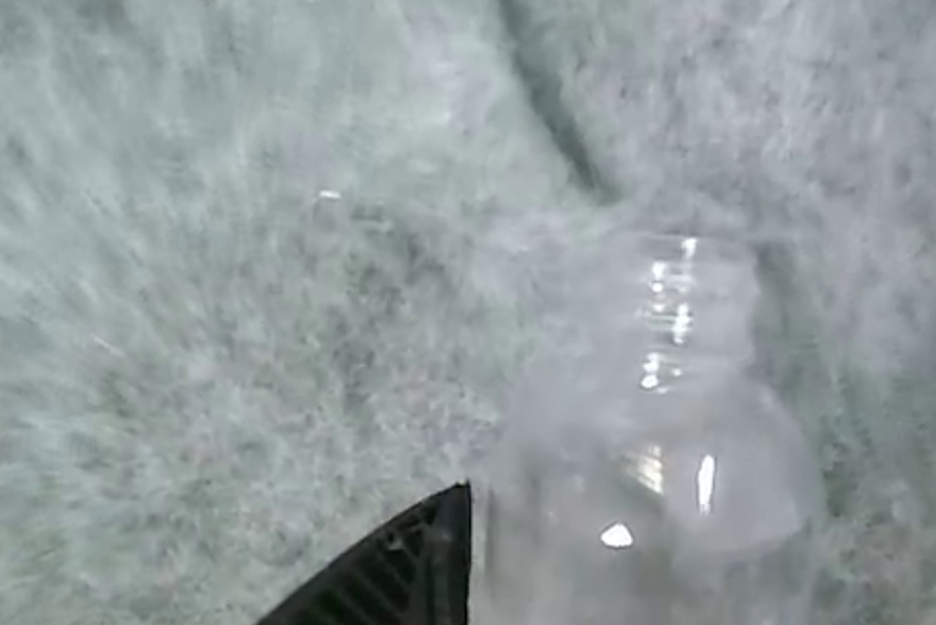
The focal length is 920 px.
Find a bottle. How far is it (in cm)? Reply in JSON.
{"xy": [650, 494], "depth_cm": 12.8}
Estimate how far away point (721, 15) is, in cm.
12.1
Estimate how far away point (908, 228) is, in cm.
13.1
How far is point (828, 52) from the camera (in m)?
0.123
